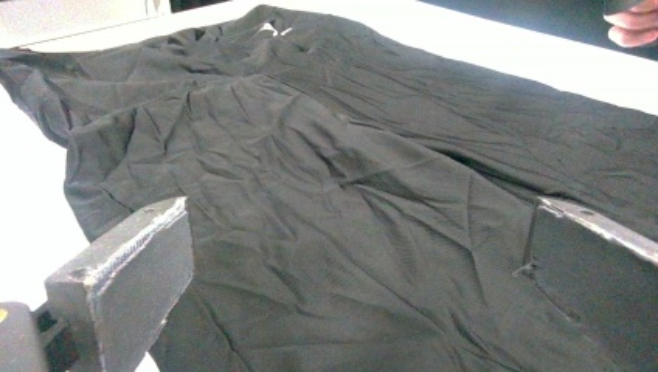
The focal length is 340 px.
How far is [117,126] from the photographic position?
0.21m

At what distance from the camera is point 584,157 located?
25.3cm

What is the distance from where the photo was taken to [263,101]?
0.27 meters

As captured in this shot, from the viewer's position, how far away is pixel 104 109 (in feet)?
0.77

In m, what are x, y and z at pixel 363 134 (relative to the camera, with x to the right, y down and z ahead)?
(0.024, -0.036, 0.232)

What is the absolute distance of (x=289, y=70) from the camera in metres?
0.30

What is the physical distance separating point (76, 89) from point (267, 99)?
0.14m

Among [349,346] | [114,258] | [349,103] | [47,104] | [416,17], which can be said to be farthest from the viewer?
[416,17]

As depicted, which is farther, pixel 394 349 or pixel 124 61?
pixel 124 61

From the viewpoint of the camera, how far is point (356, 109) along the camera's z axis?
0.897ft

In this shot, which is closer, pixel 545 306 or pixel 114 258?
pixel 114 258

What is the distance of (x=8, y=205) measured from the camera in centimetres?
18.1

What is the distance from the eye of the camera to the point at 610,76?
377 mm

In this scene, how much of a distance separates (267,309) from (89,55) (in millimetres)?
289

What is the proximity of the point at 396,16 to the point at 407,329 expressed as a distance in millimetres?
439

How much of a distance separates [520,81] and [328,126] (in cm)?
22.6

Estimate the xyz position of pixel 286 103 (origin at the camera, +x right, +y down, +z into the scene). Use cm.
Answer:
(-3.4, -6.6, 26.5)

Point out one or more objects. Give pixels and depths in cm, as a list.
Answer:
- wrinkled fabric [334,179]: 21.2 cm
